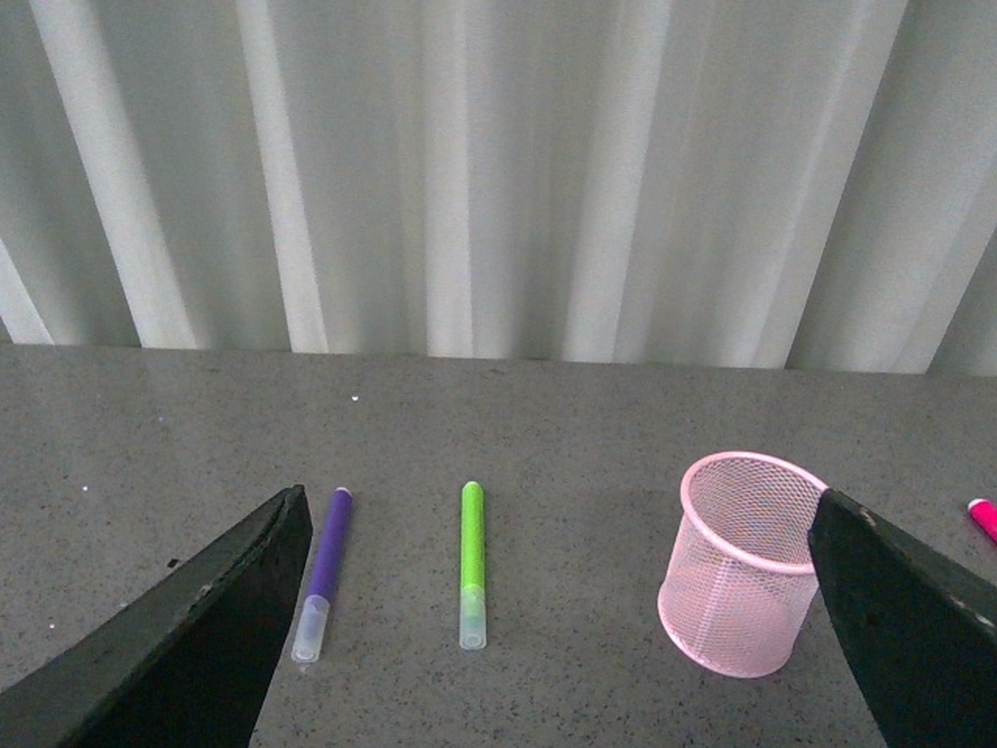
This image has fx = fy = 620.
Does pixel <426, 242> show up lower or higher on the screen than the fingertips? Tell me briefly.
Pixel <426, 242> is higher in the image.

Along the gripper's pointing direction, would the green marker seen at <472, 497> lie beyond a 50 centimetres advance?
No

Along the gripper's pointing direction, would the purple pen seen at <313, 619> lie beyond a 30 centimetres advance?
No

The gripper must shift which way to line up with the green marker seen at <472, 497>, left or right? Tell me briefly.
For the green marker seen at <472, 497>, it's left.

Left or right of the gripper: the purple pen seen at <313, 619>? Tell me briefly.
Looks like left.

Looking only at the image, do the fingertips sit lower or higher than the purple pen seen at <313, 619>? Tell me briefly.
The fingertips are higher in the image.

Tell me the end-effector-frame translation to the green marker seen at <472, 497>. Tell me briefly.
You'd move 2.8 centimetres left, 23.4 centimetres down and 27.9 centimetres forward.

